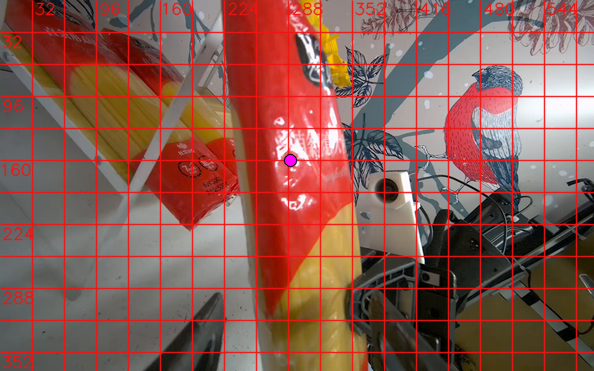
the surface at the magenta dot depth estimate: 9.0 centimetres
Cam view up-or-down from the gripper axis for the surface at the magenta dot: up
